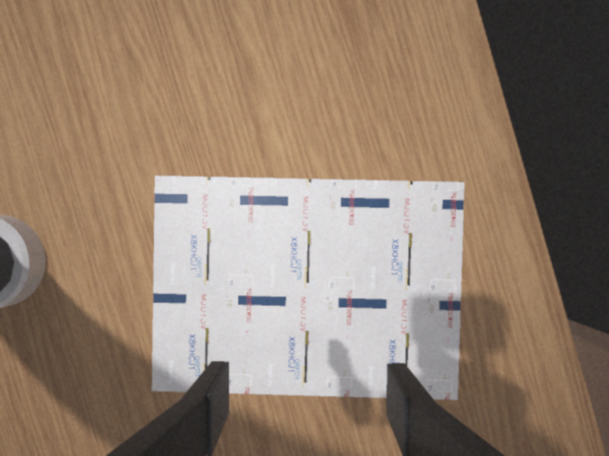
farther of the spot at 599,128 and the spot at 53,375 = spot at 599,128
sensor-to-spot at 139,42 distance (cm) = 29
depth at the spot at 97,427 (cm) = 29
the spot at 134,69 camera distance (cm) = 29
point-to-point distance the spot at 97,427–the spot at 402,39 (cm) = 48
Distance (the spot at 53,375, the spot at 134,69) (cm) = 31
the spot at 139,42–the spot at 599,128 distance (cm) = 66
